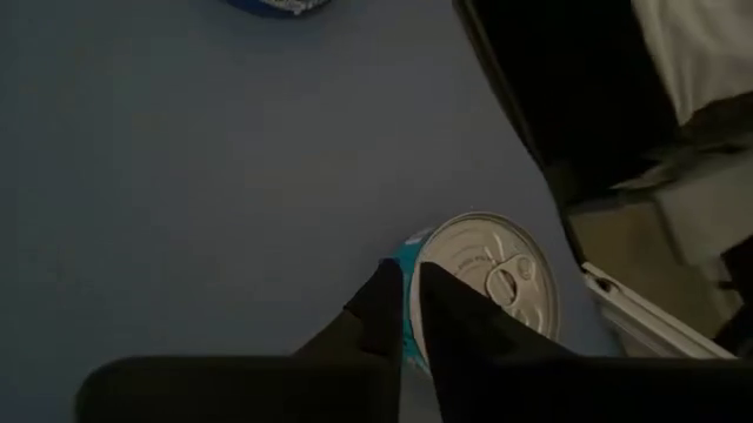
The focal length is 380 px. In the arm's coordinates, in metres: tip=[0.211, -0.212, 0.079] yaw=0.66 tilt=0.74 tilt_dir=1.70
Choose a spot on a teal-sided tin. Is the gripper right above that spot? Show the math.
Teal-sided tin: at (479, 246)
Spot straight below the gripper: (331, 298)
Offset right in the image ≈ 0.063 m
Offset up in the image ≈ 0.024 m
Image right, in the arm's axes = (cos(yaw), sin(yaw)) = (cos(0.66), sin(0.66)) = (0.790, 0.613)
Image up, in the arm's axes = (-sin(yaw), cos(yaw)) = (-0.613, 0.790)
Move = offset right × image right + offset up × image up = 0.063 × (0.790, 0.613) + 0.024 × (-0.613, 0.790) = (0.035, 0.058) m
New position = tip + move = (0.211, -0.212) + (0.035, 0.058) = (0.246, -0.154) m
Length of the move = √(0.035² + 0.058²) = 0.068 m
Lined up (within 0.02 m)? 0.068 ≥ 0.02, so no
